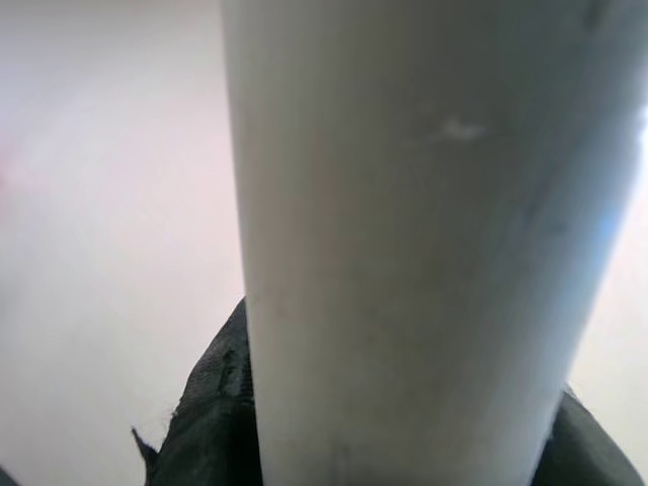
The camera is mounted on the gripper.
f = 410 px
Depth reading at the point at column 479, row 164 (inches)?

About 2.6 in

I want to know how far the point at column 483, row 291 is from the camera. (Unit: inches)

About 2.1 in

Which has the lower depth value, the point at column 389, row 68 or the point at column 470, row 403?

The point at column 389, row 68

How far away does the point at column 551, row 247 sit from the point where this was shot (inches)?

About 3.2 in

